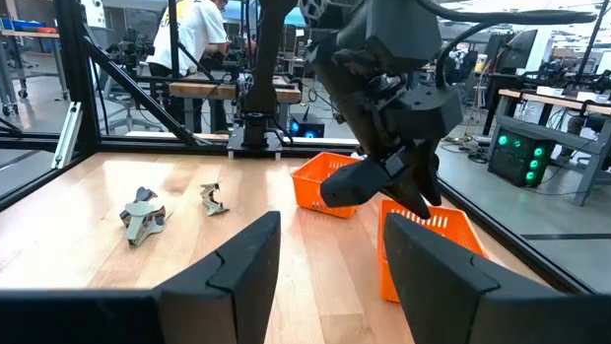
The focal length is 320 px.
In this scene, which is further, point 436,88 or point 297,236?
point 297,236

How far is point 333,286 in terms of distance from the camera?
0.350 meters

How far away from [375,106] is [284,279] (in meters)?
0.210

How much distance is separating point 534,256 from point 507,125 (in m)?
3.134

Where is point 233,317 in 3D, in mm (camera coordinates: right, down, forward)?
(-14, 28, 60)

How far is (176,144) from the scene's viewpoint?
2.407 feet

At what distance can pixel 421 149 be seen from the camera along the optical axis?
1.047ft

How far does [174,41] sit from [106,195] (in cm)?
164.8

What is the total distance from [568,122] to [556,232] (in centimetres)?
135.9

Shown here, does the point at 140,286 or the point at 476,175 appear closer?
the point at 140,286

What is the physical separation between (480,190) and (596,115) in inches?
42.86

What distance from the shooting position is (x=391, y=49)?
24.4 cm

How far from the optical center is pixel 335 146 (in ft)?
2.688

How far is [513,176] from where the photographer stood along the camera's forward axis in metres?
2.934

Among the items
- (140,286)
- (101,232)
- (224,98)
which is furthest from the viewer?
(224,98)

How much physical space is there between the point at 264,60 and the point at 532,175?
10.262ft

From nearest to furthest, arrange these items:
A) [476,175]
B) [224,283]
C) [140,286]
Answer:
[224,283]
[140,286]
[476,175]

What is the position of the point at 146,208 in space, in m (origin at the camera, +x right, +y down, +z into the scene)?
(-0.203, 0.047, 0.408)

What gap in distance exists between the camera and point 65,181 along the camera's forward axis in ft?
1.817

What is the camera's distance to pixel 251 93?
67.0 cm

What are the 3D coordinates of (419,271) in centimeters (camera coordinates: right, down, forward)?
(2.9, 2.5, 8.0)

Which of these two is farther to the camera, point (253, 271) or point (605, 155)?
point (605, 155)

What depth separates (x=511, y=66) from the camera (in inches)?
132.98
